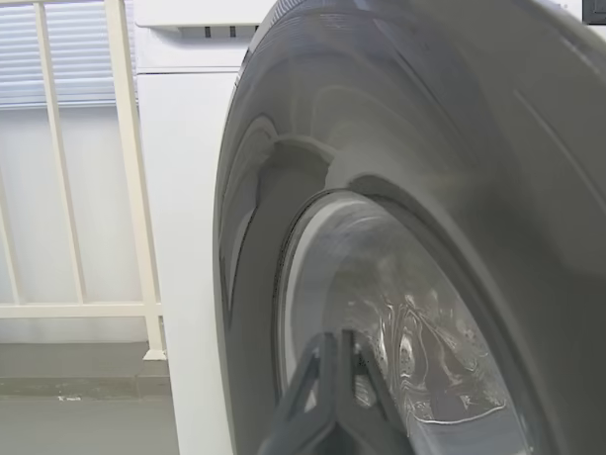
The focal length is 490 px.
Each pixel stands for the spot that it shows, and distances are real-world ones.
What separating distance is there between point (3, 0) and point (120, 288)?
69.8cm

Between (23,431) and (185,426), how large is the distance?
0.851 metres

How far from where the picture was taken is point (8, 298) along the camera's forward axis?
1.348m

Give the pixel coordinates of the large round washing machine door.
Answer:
[509, 161]

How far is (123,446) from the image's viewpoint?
1.045m

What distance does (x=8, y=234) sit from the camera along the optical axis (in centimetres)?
129.1

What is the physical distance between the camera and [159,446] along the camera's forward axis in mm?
1034

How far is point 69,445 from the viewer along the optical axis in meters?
1.061

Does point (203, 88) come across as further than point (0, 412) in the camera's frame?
No

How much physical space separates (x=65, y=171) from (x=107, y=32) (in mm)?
342

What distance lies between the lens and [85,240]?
129.2cm

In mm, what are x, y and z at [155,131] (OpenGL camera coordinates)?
(-123, 80, -431)

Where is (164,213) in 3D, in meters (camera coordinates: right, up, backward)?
(-0.121, 0.012, -0.447)

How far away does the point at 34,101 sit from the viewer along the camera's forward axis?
1.221 metres

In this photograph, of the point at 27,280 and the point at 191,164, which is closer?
the point at 191,164

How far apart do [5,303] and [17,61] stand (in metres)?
0.609

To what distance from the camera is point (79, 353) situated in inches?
53.73
